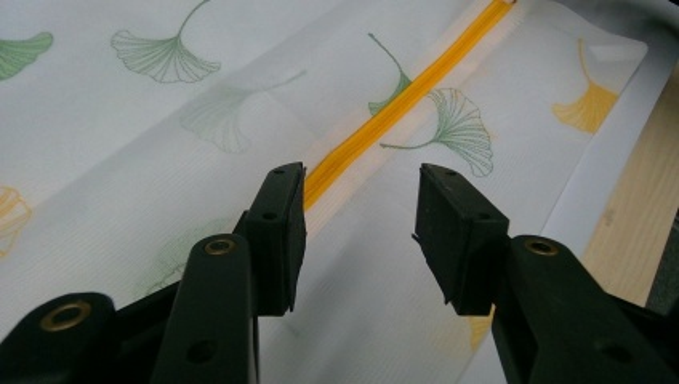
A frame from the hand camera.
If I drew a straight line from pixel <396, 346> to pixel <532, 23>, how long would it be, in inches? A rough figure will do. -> around 9 inches
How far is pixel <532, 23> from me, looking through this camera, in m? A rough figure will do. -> around 0.22 meters
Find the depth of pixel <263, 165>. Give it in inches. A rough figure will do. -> around 6 inches
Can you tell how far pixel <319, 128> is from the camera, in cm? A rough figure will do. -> around 17 centimeters
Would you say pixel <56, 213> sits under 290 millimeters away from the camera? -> yes
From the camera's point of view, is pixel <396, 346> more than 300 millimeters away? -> no
